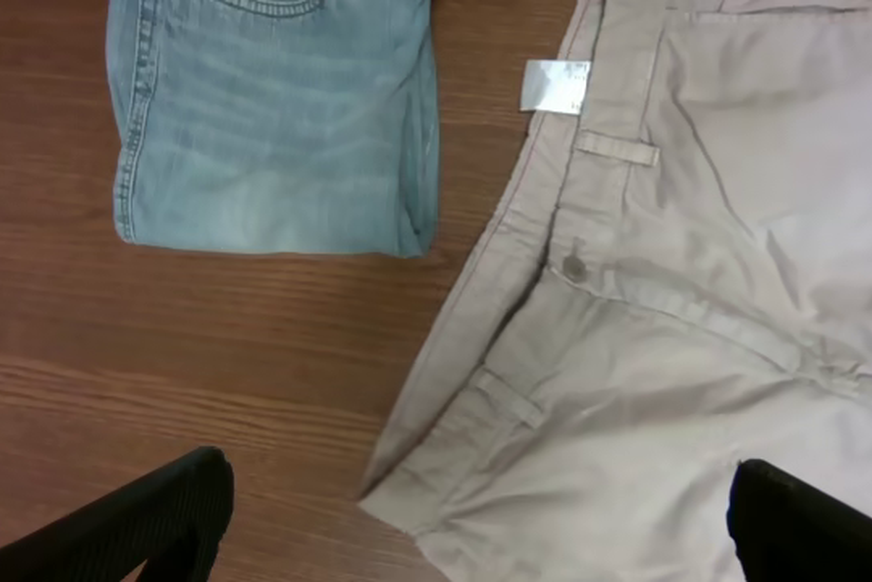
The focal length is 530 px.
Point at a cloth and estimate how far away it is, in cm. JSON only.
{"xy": [273, 91], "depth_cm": 35.1}
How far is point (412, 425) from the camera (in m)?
0.372
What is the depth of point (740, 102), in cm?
34.8
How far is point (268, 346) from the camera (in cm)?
38.0
